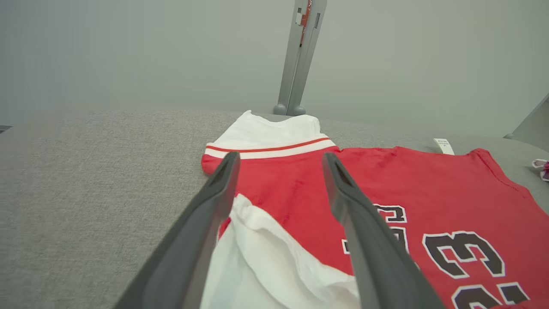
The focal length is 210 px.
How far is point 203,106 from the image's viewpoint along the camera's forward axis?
645mm

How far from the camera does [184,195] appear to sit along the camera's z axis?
191 mm

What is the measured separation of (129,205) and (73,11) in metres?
0.589

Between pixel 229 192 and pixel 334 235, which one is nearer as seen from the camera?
pixel 229 192

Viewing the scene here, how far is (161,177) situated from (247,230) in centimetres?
11.5

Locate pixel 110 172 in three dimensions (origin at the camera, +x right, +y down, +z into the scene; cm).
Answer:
(-16.2, 2.5, 20.1)

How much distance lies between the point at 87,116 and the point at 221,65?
0.371m

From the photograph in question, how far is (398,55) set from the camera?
597mm

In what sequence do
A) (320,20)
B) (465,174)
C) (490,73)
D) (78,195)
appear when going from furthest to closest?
(490,73), (320,20), (465,174), (78,195)

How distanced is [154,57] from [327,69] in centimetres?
47.8

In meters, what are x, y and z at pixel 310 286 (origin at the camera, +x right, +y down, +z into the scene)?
(0.023, 0.088, 0.130)

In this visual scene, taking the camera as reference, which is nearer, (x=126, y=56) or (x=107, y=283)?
(x=107, y=283)

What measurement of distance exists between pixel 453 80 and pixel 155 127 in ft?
2.803

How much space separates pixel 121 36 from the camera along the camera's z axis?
510mm

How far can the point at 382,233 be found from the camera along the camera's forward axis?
6.4cm

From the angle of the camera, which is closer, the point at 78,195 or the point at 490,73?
the point at 78,195

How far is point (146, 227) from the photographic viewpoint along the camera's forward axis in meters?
0.165

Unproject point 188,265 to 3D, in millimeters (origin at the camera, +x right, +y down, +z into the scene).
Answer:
(-24, 33, 57)

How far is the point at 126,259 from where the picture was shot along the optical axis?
14.5cm

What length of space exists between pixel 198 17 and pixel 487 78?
91.9 cm

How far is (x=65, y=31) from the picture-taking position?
1.604 ft

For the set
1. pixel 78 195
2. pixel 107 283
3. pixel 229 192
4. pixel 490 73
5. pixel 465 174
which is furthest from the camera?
pixel 490 73

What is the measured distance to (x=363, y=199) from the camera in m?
0.076
